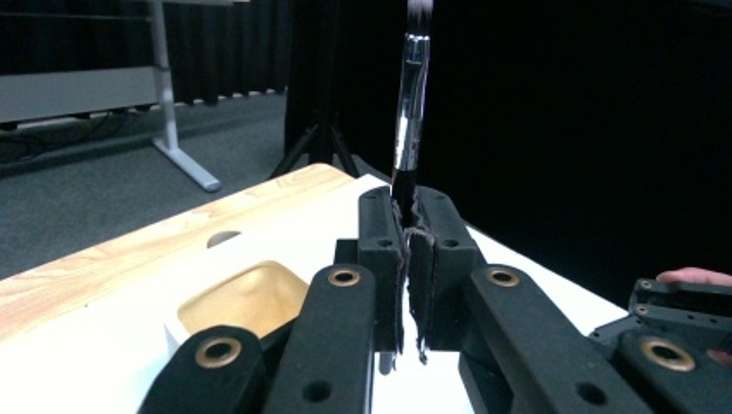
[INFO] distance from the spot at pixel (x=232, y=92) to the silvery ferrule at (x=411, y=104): 98.5 inches
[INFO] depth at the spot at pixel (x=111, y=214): 52.4 inches
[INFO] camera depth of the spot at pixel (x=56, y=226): 48.8 inches
